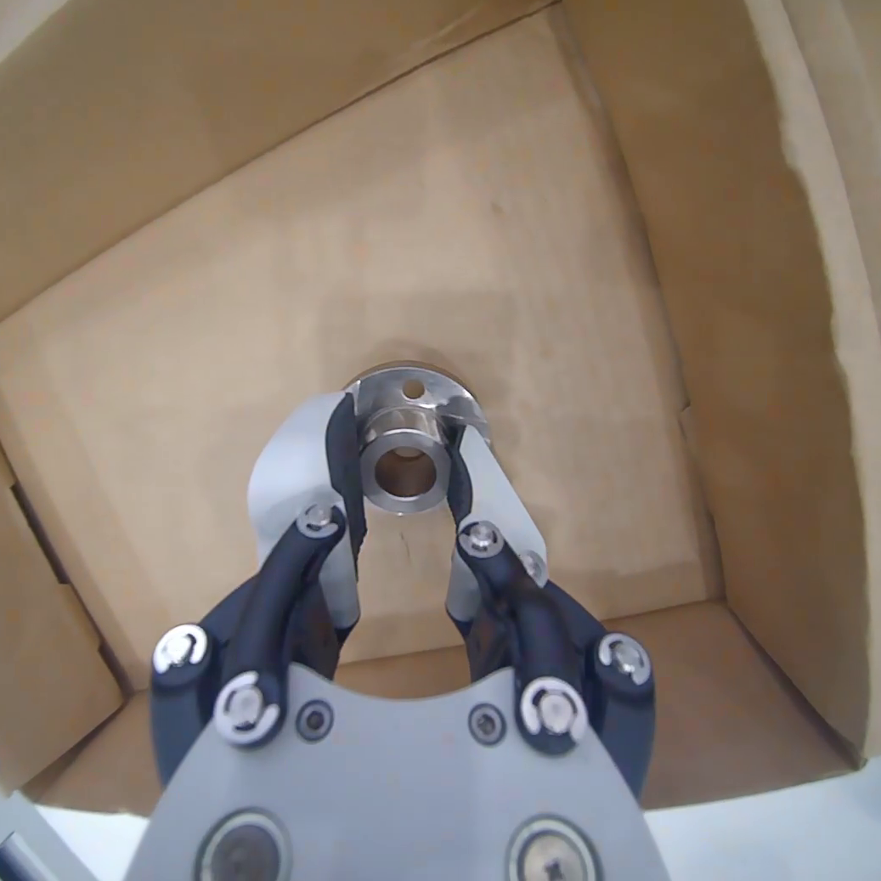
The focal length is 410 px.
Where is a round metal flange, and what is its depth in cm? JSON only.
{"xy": [411, 412], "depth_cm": 12.7}
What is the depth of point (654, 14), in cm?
7.5
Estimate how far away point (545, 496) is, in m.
0.146
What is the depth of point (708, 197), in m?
0.084
